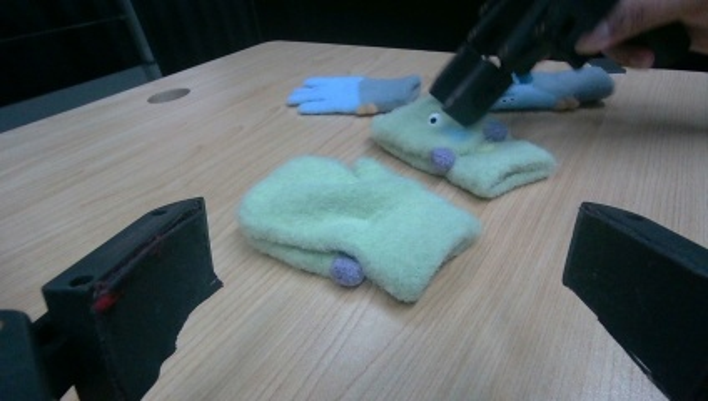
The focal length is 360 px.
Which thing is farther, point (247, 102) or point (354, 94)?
point (247, 102)

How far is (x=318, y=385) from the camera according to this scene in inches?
5.12

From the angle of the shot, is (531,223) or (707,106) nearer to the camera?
(531,223)

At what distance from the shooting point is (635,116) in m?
0.270

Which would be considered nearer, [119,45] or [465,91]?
[465,91]

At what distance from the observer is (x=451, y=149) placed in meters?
0.219

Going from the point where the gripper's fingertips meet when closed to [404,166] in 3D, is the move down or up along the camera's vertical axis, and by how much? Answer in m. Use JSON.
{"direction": "up", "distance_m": 0.029}

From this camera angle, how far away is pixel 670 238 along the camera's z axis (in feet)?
0.225

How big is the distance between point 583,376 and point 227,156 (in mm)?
259

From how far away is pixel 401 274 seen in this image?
0.149m

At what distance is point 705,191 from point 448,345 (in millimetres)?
174

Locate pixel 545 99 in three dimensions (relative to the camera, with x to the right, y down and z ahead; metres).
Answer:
(0.156, -0.081, 0.291)

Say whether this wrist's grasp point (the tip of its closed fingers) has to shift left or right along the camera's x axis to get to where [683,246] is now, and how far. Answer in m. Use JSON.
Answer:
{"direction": "right", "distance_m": 0.050}

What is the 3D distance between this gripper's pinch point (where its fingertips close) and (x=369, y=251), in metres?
0.049

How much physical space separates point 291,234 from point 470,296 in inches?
3.37

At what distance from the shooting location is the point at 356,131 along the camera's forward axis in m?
0.296

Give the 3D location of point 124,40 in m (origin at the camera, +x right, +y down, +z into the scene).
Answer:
(-0.905, -0.632, 1.424)

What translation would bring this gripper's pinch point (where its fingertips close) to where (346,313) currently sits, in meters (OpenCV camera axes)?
(-0.013, 0.042, 0.042)

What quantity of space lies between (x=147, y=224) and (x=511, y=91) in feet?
0.999

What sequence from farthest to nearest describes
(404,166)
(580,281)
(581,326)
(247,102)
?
(247,102), (404,166), (581,326), (580,281)

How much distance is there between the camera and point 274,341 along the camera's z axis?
146 millimetres

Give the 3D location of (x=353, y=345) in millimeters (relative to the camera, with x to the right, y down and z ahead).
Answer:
(0, 57, 142)

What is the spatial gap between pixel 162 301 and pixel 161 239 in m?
0.012

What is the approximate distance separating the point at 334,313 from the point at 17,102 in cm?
167.4

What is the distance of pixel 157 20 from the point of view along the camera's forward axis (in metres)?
1.426

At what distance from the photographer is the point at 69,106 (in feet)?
4.508

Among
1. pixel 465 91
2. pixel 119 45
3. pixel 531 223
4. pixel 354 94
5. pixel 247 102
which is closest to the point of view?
pixel 531 223
